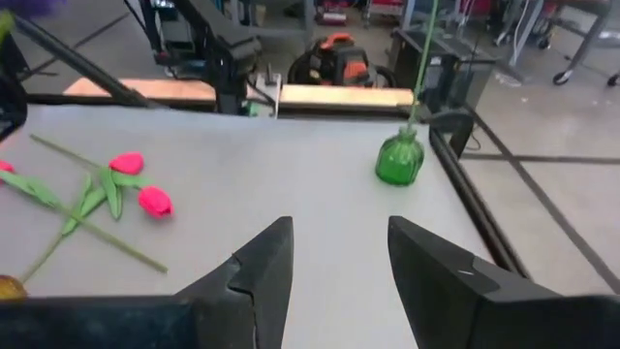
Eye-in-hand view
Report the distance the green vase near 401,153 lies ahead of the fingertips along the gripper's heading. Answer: 34.1 cm forward.
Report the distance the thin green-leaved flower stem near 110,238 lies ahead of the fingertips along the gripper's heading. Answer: 22.0 cm forward.
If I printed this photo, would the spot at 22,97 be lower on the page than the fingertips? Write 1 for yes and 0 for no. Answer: 0.
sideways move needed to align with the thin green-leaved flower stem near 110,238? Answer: It comes to 24.8 cm left.
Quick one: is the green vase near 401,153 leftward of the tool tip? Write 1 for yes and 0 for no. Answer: 0
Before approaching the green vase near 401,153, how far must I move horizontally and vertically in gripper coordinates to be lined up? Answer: It's 11.9 cm right and 7.3 cm down in the gripper's frame.
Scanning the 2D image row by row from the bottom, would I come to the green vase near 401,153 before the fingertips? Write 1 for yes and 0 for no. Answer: 0.
